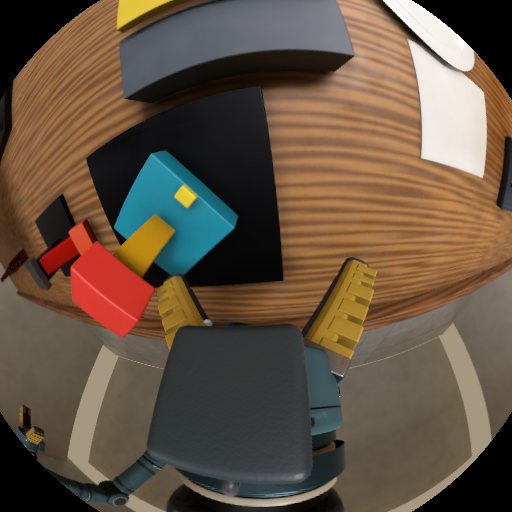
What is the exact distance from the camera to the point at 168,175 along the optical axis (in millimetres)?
139

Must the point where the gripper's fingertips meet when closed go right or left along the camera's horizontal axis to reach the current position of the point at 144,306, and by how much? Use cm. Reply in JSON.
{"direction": "left", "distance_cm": 7.1}

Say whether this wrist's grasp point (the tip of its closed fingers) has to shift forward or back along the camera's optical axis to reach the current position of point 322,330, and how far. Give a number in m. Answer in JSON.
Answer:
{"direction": "back", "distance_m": 0.056}

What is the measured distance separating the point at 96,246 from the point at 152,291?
4.7cm

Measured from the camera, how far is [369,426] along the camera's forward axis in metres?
1.682

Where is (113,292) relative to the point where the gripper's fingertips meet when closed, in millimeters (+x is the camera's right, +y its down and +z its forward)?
(-85, 2, -51)

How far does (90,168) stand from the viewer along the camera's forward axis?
0.150 meters

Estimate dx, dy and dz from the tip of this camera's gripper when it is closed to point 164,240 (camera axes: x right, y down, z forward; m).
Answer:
(-0.086, -0.032, 0.017)

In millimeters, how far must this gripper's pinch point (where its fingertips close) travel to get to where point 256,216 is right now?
91

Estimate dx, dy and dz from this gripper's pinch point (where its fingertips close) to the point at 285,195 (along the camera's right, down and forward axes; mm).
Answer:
(28, -87, 64)

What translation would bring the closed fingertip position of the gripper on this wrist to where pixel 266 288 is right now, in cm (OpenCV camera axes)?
(1.1, 3.2, 15.2)

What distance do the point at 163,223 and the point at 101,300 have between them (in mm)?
99

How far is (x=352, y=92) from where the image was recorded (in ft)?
0.373

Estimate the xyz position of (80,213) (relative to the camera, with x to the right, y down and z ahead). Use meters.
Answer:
(-0.308, -0.075, 0.204)

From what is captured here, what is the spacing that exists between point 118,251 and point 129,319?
0.053 metres

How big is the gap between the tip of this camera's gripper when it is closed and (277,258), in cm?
10.3

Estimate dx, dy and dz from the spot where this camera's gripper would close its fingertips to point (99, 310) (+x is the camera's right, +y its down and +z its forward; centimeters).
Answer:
(-10.5, 1.6, -4.8)

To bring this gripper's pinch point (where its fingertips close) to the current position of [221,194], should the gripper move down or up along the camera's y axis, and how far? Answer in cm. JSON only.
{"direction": "up", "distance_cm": 8.4}

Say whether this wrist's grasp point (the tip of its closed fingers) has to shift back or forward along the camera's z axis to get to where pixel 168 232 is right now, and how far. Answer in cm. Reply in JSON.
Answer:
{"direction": "forward", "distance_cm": 2.6}

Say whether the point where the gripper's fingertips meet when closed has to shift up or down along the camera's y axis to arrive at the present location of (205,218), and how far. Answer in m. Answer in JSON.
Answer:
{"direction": "up", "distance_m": 0.054}
